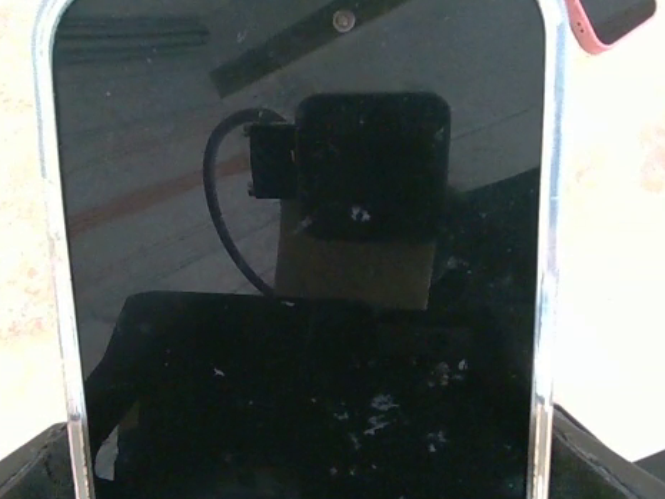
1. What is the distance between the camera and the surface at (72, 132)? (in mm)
around 78 mm
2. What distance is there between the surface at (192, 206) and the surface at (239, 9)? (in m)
around 0.028 m
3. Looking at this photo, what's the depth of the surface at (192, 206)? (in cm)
around 8.0 cm
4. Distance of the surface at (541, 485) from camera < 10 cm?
yes
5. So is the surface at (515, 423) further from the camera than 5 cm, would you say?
yes
